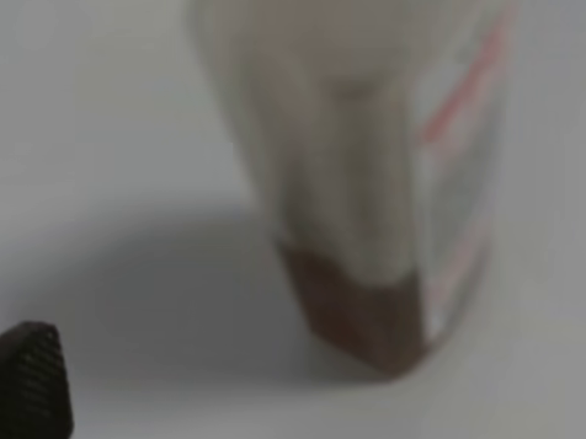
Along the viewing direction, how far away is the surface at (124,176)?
25cm
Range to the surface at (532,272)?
21cm
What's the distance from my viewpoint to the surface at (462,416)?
19cm
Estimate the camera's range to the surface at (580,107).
25cm
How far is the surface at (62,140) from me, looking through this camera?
26cm
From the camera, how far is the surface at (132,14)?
30cm
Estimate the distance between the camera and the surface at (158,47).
29cm
